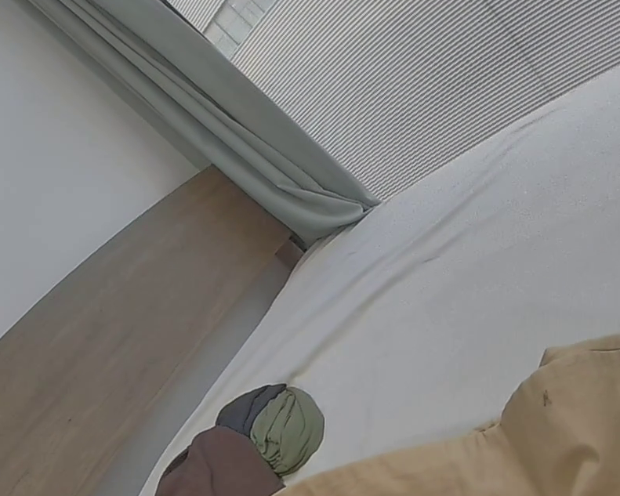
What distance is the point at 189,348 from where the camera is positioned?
108.3cm

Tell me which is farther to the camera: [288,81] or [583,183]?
[288,81]

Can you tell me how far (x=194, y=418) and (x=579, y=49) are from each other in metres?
1.371

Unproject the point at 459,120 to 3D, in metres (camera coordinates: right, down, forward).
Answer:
(0.435, -0.396, 1.197)

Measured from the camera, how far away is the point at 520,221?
1.793 feet

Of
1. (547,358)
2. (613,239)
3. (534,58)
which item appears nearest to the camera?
(547,358)

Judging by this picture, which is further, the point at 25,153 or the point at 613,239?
the point at 25,153

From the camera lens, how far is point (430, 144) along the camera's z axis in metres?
1.261

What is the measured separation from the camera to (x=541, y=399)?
0.216m

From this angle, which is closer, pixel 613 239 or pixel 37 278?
pixel 613 239

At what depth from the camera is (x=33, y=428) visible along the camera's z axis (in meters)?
0.749

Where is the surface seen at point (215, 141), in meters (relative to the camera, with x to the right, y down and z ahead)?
(-0.309, -0.360, 1.378)

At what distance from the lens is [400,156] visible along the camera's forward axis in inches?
51.78

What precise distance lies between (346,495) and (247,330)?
0.975 meters

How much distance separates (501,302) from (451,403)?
0.141 m

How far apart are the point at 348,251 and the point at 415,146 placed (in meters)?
0.448

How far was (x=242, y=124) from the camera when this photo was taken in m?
1.350

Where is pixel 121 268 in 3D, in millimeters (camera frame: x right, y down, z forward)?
(-520, 37, 1091)

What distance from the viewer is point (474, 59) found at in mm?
1108

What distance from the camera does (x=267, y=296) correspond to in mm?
1350

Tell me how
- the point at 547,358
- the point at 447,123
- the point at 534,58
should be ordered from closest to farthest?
the point at 547,358 < the point at 534,58 < the point at 447,123

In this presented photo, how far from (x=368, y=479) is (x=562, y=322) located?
0.224 m
